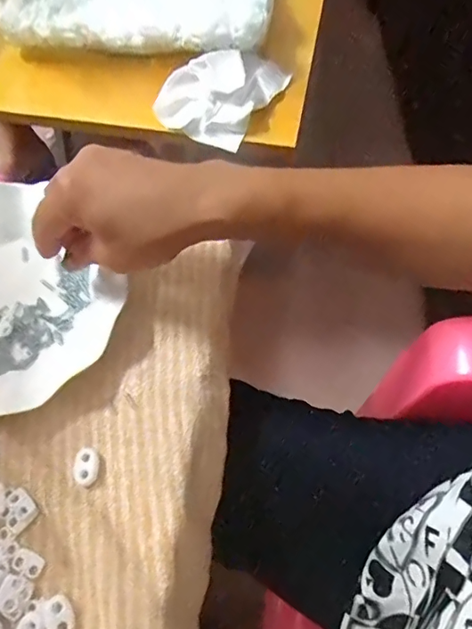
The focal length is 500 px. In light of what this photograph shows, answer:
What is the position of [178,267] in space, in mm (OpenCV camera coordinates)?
(-43, -35, 376)

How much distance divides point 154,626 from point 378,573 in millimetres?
137

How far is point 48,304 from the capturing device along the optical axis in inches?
14.46

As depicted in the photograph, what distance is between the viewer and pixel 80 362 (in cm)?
34.0

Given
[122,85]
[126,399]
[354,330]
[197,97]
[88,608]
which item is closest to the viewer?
[88,608]

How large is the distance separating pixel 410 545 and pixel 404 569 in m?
0.02

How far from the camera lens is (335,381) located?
0.93 metres

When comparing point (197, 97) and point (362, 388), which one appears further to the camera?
point (362, 388)

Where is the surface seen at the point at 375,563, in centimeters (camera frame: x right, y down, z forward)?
(8.6, 15.4, 30.8)

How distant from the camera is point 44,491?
0.31m

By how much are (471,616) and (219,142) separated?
38.0 cm

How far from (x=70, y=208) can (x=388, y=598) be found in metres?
0.29

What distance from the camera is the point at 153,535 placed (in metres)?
0.30

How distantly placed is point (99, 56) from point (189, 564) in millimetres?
457

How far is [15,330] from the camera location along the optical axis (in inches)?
14.08

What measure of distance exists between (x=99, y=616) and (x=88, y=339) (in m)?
0.17

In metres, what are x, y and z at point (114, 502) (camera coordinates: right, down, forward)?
(-0.076, 0.118, 0.310)

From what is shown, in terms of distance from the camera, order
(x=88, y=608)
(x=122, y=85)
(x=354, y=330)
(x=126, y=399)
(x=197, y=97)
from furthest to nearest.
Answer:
(x=354, y=330)
(x=122, y=85)
(x=197, y=97)
(x=126, y=399)
(x=88, y=608)

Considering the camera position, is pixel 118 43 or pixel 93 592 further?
pixel 118 43

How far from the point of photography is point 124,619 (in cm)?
28.1

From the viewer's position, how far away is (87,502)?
307mm

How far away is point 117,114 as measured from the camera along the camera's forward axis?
0.53 meters

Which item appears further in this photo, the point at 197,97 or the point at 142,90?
the point at 142,90
